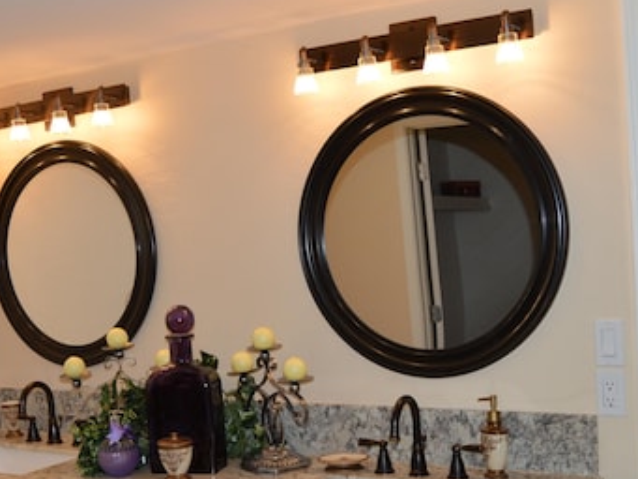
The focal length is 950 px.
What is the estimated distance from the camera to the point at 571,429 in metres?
2.55

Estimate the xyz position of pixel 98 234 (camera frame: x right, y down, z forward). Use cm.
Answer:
(-79, -2, 336)

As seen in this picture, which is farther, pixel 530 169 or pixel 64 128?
pixel 64 128

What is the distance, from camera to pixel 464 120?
268 centimetres

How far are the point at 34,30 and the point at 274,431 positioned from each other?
4.45 ft

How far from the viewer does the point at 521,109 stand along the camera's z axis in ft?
8.55

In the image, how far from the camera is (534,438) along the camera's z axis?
8.50 feet

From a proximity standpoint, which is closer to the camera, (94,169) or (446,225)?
(446,225)

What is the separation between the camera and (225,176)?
307 cm

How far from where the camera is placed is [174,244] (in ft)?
10.5

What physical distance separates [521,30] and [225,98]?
978mm

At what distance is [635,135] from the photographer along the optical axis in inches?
97.0

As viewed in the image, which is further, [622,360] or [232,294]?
[232,294]

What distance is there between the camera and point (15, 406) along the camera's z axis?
344cm

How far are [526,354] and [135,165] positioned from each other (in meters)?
1.48

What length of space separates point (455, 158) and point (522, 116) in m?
0.23

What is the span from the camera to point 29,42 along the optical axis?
287 cm

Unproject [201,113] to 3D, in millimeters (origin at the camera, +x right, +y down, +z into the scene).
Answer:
(-386, -411, 3113)

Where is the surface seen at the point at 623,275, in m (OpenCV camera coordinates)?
(0.79, 0.10, 2.49)

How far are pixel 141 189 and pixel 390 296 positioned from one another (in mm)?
986

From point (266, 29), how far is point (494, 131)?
79 cm
